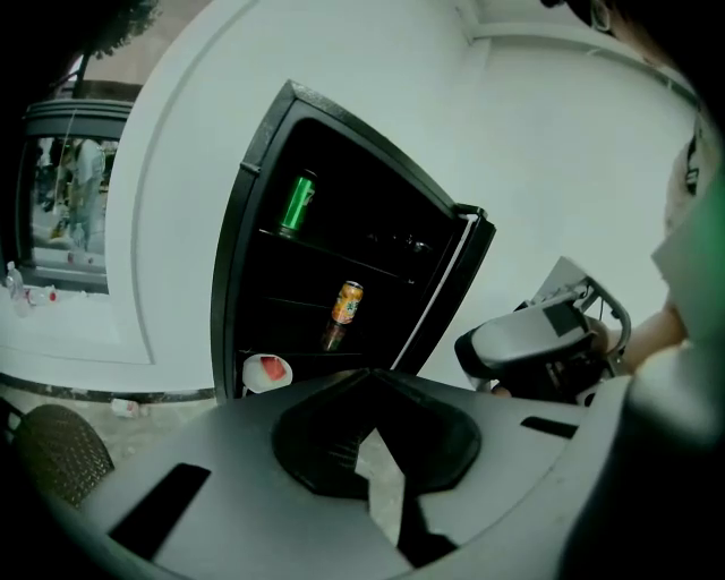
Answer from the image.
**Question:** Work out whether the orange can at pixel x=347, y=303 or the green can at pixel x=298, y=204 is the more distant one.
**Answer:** orange can

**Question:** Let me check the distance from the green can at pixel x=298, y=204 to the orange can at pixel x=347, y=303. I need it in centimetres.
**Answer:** 26.1

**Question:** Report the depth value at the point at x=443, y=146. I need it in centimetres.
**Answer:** 61.3

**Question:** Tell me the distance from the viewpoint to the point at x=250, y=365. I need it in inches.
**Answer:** 15.6

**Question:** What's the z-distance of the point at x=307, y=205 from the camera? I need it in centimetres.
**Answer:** 28.8

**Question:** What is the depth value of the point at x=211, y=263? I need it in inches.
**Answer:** 14.1

